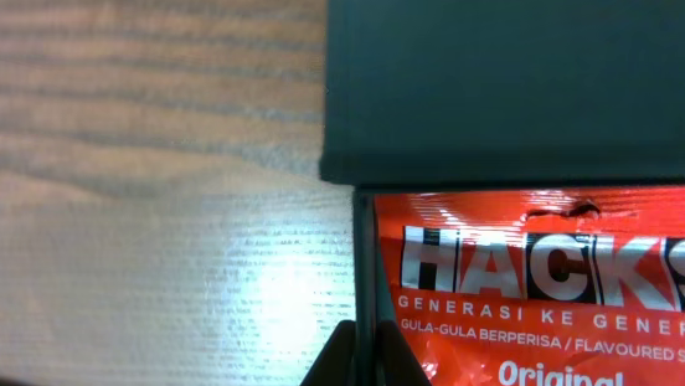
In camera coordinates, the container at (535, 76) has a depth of 13.1 cm.
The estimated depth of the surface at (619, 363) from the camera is 9.7 cm.
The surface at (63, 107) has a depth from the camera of 15.6 cm.
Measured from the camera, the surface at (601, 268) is 10.5 cm away.
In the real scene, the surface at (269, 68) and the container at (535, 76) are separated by 9.1 cm, point to point.
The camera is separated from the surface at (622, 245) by 10.7 cm.
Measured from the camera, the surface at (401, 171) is 14.1 cm away.
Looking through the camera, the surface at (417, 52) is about 13.5 cm away.
